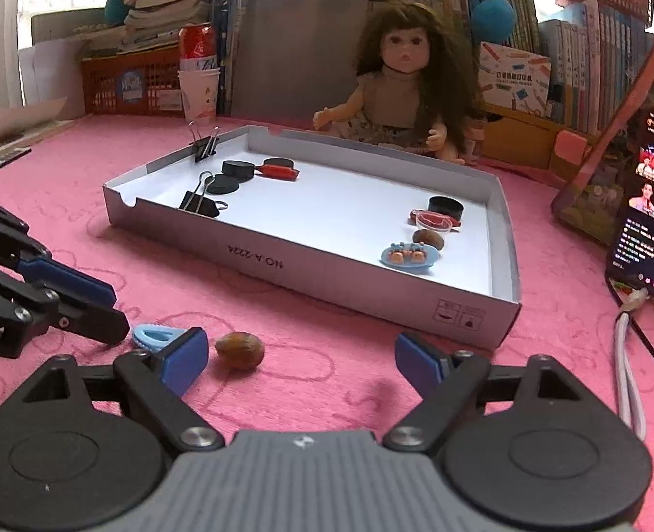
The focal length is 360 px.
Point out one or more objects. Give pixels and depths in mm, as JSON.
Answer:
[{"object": "brown nut", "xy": [240, 350], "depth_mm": 158}, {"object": "light-blue clip", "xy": [154, 336], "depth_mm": 163}, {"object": "white cardboard tray", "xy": [309, 273], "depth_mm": 201}, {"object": "paper cup", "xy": [198, 92], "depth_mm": 529}]

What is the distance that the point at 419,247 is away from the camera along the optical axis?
0.240 meters

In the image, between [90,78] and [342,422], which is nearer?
[342,422]

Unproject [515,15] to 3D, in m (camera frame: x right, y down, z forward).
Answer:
(0.313, -0.393, 0.411)

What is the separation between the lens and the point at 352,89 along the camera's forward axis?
0.524 metres

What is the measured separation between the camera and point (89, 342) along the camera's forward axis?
0.160m

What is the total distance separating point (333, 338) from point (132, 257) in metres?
0.151

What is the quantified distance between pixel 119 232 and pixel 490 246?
30.2 cm

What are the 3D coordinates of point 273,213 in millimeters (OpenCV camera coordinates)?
(-44, -44, 293)

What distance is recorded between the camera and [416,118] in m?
0.441

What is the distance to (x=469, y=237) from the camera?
29.1 centimetres

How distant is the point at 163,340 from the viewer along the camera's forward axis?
0.533 ft

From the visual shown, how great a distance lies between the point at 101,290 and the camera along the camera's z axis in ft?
0.533

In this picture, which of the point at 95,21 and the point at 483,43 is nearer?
the point at 483,43

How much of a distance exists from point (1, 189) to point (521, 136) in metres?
0.741

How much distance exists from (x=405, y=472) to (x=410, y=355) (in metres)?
0.077

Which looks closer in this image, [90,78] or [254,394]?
[254,394]

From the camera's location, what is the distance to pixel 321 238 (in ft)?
0.876
